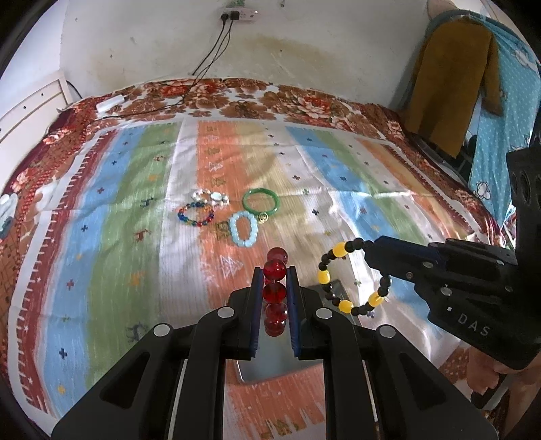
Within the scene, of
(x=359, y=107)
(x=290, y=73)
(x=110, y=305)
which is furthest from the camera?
(x=359, y=107)

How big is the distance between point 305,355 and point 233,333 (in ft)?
0.091

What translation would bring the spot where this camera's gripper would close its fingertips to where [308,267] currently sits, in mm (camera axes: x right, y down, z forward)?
(55, 35, 192)

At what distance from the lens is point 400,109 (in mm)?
1088

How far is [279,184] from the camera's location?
451 millimetres

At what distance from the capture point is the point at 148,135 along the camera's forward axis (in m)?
0.504

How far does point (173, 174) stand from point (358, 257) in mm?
413

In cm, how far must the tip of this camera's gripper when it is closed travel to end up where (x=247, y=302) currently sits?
4.6

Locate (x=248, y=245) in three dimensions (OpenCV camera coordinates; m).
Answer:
(-0.042, 0.035, 0.329)

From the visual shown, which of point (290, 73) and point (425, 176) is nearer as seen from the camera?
point (425, 176)

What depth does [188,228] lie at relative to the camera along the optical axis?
325 mm

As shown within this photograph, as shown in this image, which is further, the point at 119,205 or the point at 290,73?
the point at 290,73

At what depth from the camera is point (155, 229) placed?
30.5cm

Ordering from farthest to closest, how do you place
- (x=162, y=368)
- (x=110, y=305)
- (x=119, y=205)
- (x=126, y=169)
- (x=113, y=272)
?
(x=126, y=169) → (x=119, y=205) → (x=113, y=272) → (x=110, y=305) → (x=162, y=368)

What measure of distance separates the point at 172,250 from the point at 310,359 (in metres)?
0.282

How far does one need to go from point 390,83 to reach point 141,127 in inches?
55.83

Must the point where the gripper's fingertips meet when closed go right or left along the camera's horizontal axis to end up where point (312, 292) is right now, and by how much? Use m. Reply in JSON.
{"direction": "right", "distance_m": 0.018}

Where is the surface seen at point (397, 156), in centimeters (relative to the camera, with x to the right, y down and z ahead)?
(59.3, -32.6, 84.0)

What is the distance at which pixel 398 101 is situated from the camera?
1.084 m

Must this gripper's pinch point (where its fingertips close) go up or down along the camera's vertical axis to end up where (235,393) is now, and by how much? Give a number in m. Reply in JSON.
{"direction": "down", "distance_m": 0.157}

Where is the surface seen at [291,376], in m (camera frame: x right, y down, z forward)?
(0.020, 0.183, 0.200)

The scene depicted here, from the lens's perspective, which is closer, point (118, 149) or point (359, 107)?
point (118, 149)

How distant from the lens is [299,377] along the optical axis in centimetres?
19.9

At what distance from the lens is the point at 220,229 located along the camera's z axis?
34.2 cm

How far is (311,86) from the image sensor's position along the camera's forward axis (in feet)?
3.130

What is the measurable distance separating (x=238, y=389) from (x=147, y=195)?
14.40 inches

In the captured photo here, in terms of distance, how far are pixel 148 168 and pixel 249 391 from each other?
47.4cm
